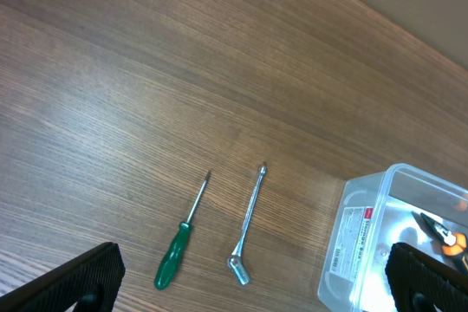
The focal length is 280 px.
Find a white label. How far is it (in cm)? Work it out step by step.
Position in the image: (357, 215)
Edges: (342, 277), (358, 207)
Size in pixels = √((358 − 342)² + (277 − 207)²) = 72 px
True size ≈ 7.9 cm
Depth = focal length × true size / size in pixels = 280 × 7.9 / 72 = 30.7 cm
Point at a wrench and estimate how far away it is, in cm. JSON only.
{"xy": [234, 260], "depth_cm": 32.7}
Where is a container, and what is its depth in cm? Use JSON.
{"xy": [399, 199], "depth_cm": 40.0}
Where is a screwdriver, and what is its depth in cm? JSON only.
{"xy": [168, 267], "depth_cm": 30.5}
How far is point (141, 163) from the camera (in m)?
0.324
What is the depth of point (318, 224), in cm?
36.9
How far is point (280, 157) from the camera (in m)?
0.370
